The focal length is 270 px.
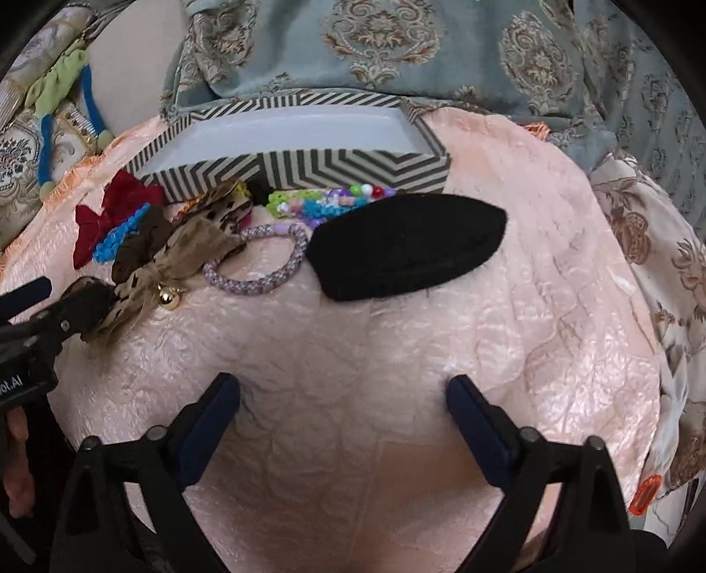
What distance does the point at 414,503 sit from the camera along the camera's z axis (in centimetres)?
8.1

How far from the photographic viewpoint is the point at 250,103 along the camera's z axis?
306 mm

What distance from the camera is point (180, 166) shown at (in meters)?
0.174

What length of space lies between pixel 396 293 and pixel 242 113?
38.0 cm

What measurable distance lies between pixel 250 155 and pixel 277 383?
16.3 centimetres

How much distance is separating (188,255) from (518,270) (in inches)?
8.04

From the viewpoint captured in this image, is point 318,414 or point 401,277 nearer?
point 318,414

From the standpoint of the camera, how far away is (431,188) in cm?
19.8

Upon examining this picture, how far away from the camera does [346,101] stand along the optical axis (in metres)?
0.311

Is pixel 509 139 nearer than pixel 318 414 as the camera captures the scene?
No

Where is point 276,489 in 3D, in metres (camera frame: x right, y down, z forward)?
(-0.026, 0.075, 0.086)

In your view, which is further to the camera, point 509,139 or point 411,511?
point 509,139

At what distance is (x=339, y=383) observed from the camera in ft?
0.362

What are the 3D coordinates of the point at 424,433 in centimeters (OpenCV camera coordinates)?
(3.4, 5.4, 9.7)

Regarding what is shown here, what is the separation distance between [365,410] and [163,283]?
0.128 meters

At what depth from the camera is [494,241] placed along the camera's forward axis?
13.0 centimetres

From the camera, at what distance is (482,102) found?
323mm

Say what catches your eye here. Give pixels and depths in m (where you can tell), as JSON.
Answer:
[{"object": "lilac braided bracelet", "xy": [256, 260]}, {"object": "black oval clip", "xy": [406, 247], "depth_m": 0.124}]
